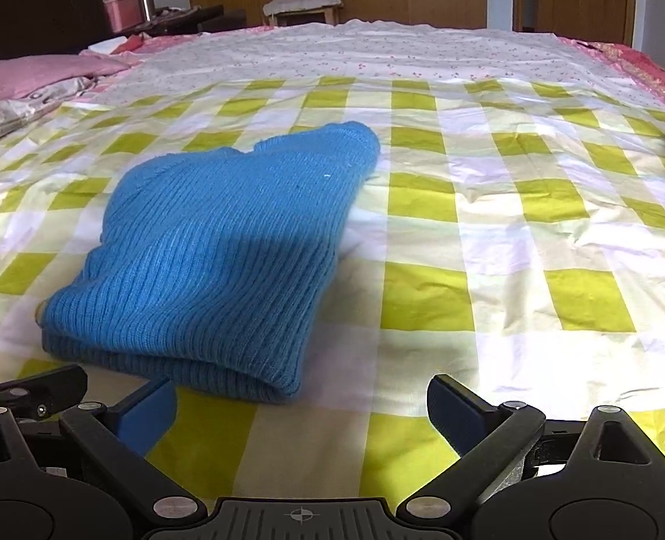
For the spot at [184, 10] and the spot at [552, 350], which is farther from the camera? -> The spot at [184, 10]
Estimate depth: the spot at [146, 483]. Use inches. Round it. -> About 2 inches
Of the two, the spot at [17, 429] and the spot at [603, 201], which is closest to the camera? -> The spot at [17, 429]
